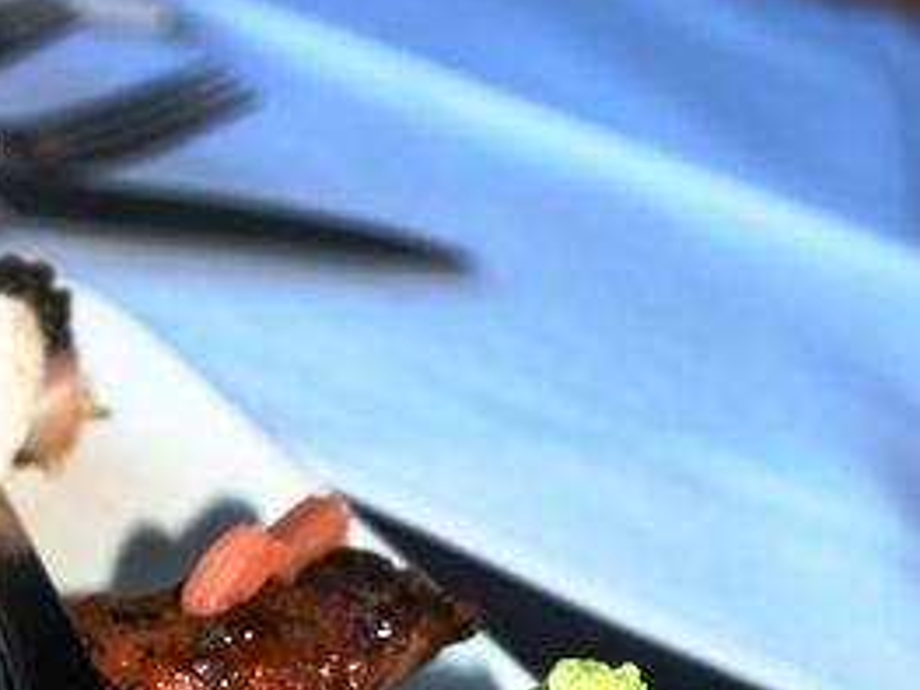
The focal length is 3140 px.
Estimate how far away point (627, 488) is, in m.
0.523
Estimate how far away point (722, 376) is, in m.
0.586
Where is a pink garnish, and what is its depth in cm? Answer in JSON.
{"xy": [264, 555], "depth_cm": 41.1}
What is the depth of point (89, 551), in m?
0.445
